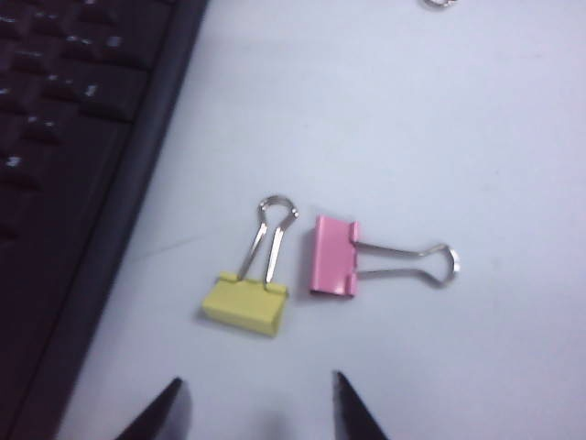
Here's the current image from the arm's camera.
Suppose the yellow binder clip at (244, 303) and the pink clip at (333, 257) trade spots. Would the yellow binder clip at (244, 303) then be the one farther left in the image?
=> No.
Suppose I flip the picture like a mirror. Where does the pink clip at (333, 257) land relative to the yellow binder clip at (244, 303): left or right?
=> Left.
